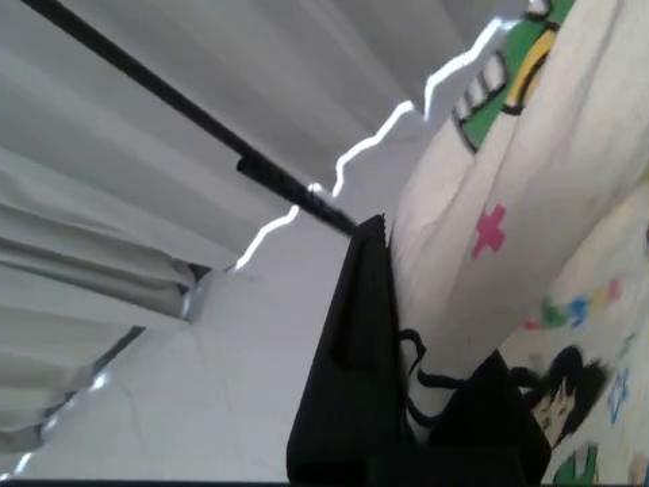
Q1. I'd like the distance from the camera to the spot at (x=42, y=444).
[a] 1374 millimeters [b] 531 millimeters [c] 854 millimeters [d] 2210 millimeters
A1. d

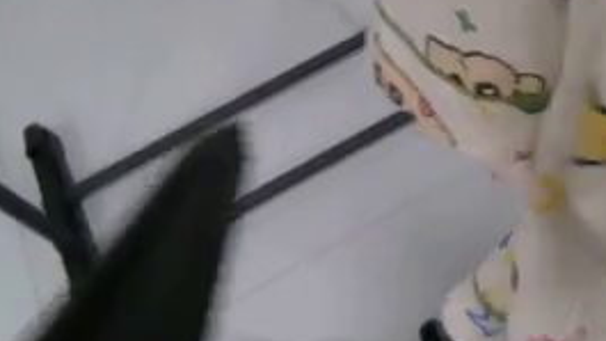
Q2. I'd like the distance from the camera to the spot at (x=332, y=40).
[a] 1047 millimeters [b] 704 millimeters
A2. a

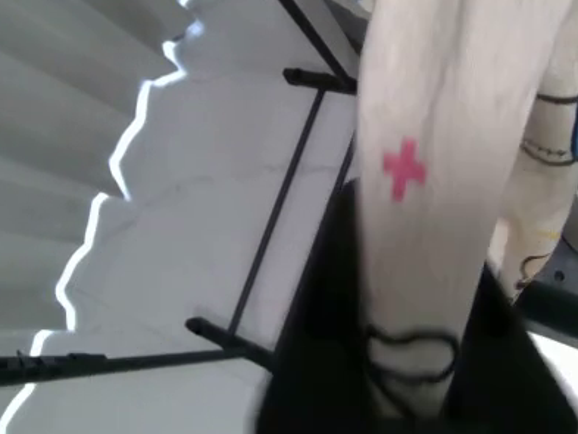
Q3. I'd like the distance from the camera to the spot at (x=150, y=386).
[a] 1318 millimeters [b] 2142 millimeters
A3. a

